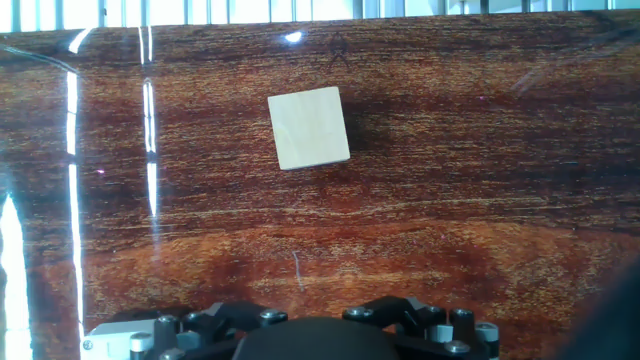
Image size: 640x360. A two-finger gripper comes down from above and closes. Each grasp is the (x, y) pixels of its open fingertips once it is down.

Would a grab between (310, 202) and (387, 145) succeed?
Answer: No

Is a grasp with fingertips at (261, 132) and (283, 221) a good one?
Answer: No

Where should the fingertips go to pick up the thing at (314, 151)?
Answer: [[264, 139], [353, 124]]

